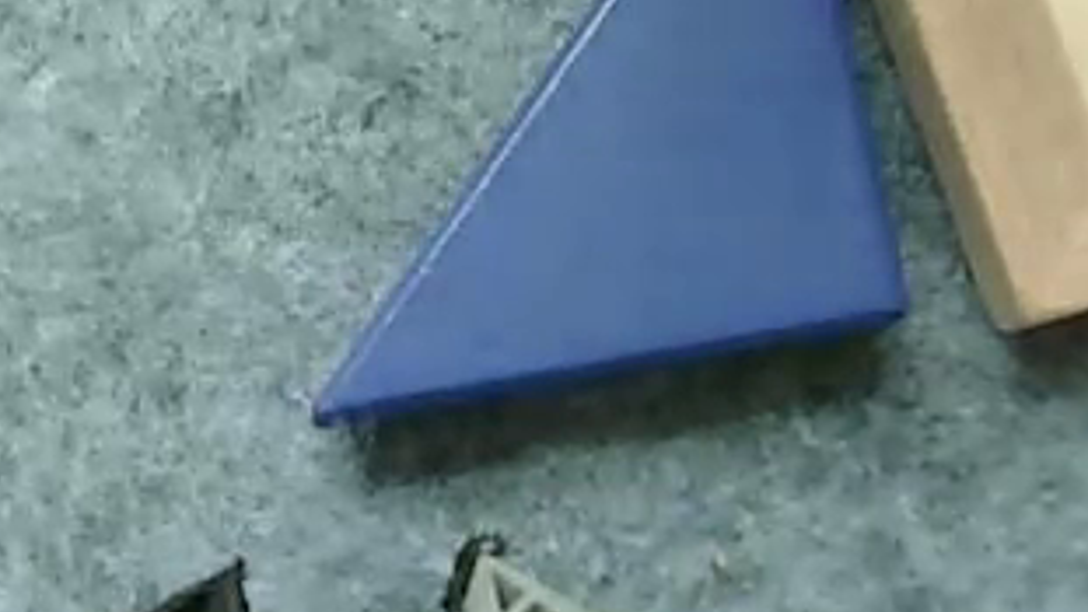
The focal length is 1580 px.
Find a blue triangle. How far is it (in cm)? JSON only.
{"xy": [673, 208], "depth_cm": 12.5}
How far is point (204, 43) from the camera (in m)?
0.142
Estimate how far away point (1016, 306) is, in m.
0.122
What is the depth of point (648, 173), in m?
0.126
